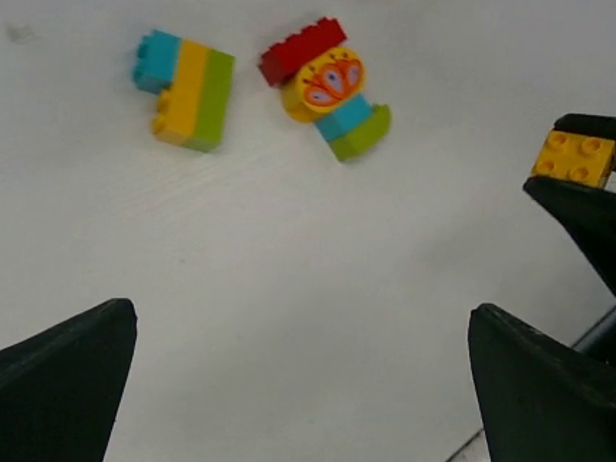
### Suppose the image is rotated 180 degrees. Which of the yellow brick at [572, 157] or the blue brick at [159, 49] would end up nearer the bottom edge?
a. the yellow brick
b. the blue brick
b.

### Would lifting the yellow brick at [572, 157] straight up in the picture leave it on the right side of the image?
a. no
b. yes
b.

